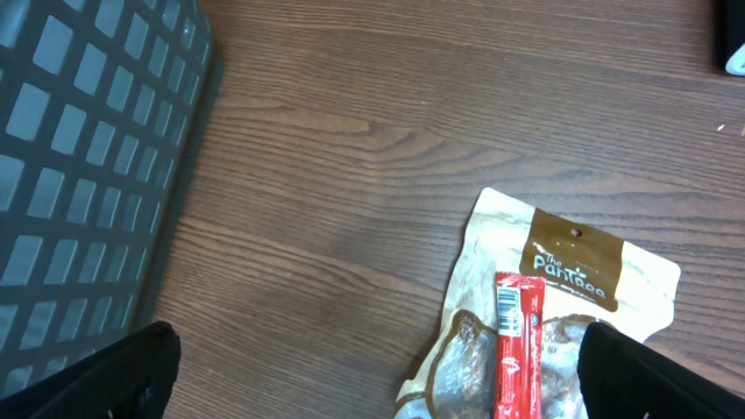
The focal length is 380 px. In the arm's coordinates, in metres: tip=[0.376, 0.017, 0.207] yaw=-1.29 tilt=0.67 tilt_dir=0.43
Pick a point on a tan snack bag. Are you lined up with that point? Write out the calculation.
Tan snack bag: at (611, 283)
Where the gripper would land if lowered vertically: (404, 308)
Gap right in the image ≈ 0.150 m
Gap up in the image ≈ 0.020 m
Image right, in the arm's axes = (cos(yaw), sin(yaw)) = (cos(-1.29), sin(-1.29)) = (0.277, -0.961)
Image up, in the arm's axes = (-sin(yaw), cos(yaw)) = (0.961, 0.277)
Move = gap right * image right + gap up * image up = 0.150 * (0.277, -0.961) + 0.020 * (0.961, 0.277) = (0.061, -0.139) m
Target = tip + move = (0.376, 0.017) + (0.061, -0.139) = (0.437, -0.122) m
Distance to move = sqrt(0.061^2 + (-0.139)^2) = 0.152 m
Lined up (within 0.02 m)? 0.152 >= 0.02, so no
